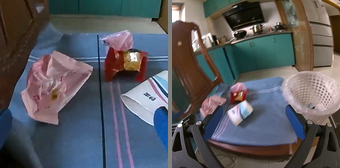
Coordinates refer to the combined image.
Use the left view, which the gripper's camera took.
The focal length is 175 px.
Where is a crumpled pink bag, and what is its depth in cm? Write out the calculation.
Pixel: (52, 86)
Endpoints: (29, 70), (71, 98)
Size in pixels = √((71 − 29)² + (98 − 70)²) = 50 px
Real size ≈ 7.9 cm
Distance = focal length × real size / size in pixels = 175 × 7.9 / 50 = 27.6 cm
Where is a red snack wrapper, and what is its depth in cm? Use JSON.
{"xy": [125, 63], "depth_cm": 33.5}
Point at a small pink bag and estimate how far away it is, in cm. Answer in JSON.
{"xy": [119, 39], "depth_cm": 34.8}
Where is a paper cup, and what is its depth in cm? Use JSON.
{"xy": [151, 97], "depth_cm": 24.6}
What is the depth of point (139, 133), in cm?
23.1
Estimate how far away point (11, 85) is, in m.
0.222
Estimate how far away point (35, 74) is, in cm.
25.3
